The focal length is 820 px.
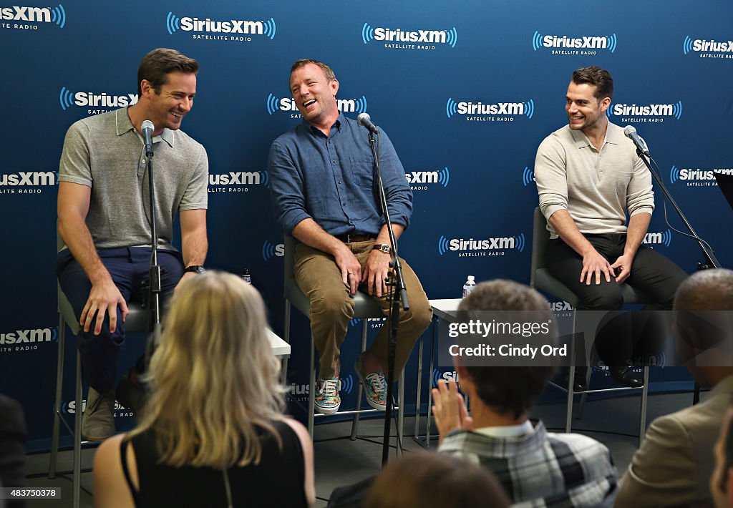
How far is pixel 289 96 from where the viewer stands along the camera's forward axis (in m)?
3.61

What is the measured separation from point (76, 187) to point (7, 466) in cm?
176

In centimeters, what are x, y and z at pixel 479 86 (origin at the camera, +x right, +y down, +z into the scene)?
(53, -79, 388)

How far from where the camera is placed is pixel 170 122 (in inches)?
124

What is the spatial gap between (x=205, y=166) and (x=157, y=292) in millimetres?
969

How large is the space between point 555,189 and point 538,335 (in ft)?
6.81

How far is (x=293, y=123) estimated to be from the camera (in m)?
3.65

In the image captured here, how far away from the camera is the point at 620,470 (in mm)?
3318

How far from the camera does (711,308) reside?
186 cm

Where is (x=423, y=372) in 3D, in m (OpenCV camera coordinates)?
(0.28, 0.58, 4.04)

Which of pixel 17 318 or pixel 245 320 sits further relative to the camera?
pixel 17 318

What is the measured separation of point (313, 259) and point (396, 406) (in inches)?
28.8

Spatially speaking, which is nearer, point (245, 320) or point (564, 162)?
point (245, 320)

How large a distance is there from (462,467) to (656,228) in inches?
142

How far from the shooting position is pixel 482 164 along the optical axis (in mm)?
3963

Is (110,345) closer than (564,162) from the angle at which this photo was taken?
Yes

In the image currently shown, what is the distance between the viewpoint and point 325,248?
3.31 m

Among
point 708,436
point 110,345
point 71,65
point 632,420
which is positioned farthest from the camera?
point 632,420

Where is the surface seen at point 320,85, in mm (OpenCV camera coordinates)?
(-191, -699, 3418)

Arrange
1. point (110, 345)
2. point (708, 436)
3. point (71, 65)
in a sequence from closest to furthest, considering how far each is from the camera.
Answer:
point (708, 436) → point (110, 345) → point (71, 65)

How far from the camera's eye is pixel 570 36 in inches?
157

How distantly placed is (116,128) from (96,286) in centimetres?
65

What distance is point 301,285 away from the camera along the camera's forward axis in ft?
10.7
